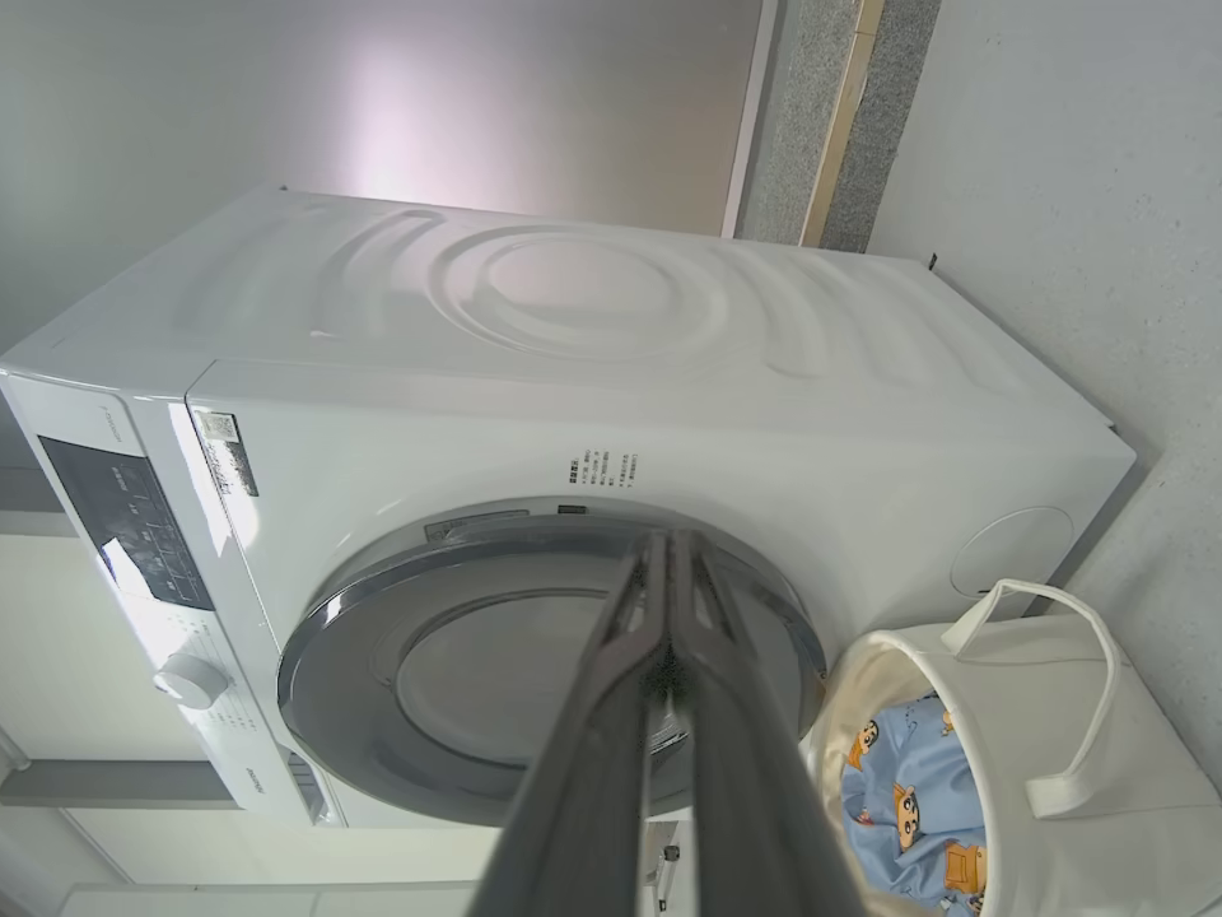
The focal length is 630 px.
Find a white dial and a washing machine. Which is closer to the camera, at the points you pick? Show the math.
White dial: pixel (192, 679), depth ~ 54.9 cm
Washing machine: pixel (373, 415), depth ~ 41.0 cm
Compare the depths: 41.0 < 54.9
Closer: washing machine
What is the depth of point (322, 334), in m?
0.469
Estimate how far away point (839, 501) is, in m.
0.498
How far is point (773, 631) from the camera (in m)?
0.511
